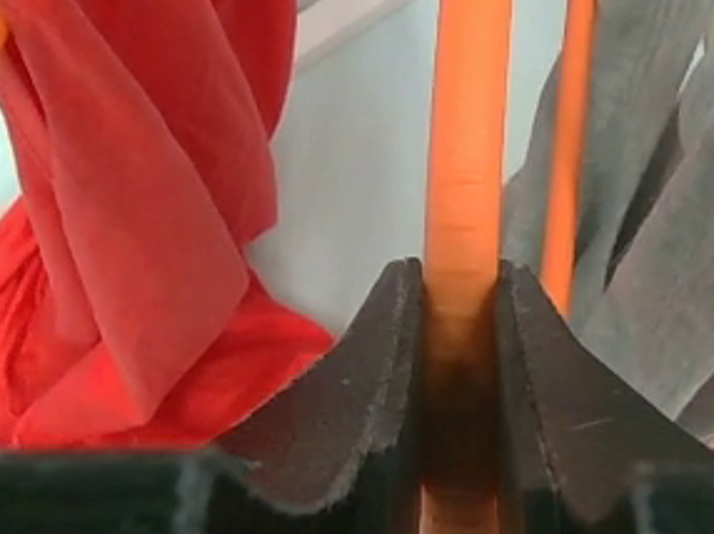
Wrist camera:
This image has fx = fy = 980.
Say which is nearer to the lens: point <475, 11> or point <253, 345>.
Point <475, 11>
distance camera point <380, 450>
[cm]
7.7 cm
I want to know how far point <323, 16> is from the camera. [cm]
68.2 cm
